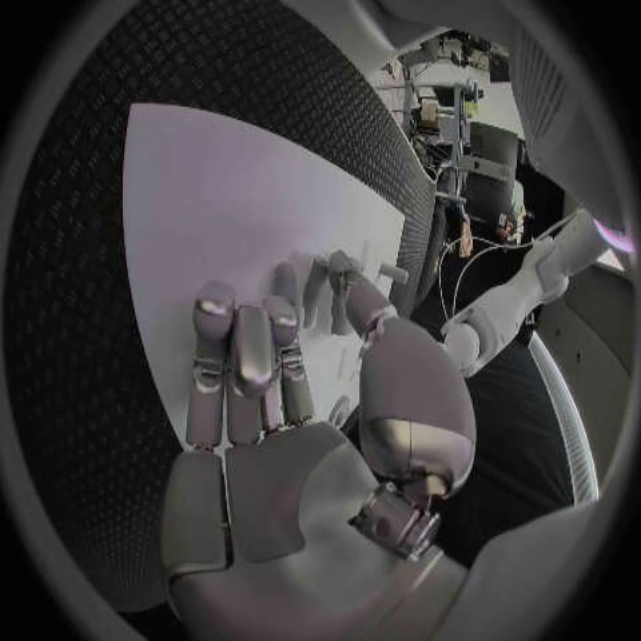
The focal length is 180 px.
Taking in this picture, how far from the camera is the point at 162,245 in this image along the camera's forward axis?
70mm

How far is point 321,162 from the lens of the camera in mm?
130

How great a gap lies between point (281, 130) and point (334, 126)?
0.061 m

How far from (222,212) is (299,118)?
8.3 cm

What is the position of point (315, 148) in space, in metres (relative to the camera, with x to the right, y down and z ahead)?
(0.000, -0.111, 0.121)

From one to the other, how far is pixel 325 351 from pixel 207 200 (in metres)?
0.179

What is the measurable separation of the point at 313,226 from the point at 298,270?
0.033 metres

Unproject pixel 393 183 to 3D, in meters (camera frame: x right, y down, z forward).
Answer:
(0.125, -0.174, 0.242)

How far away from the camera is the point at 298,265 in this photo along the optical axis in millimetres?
147

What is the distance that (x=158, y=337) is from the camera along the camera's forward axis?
0.080 m

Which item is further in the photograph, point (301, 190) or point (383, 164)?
point (383, 164)

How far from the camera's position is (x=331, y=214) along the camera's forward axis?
15.8 centimetres

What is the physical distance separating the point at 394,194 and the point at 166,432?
372 mm

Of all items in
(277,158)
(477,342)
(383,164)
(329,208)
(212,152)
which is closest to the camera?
(212,152)

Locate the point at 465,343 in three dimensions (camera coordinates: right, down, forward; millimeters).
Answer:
(307, 41, 291)

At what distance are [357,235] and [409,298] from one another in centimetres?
45.4

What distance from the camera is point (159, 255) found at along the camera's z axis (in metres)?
0.071

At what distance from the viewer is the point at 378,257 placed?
26.2 cm

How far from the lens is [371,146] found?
0.174 m

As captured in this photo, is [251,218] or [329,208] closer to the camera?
[251,218]

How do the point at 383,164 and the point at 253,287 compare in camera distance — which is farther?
the point at 383,164

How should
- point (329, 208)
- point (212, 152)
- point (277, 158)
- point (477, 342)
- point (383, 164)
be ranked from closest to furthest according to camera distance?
point (212, 152)
point (277, 158)
point (329, 208)
point (383, 164)
point (477, 342)

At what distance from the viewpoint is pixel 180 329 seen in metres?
0.090
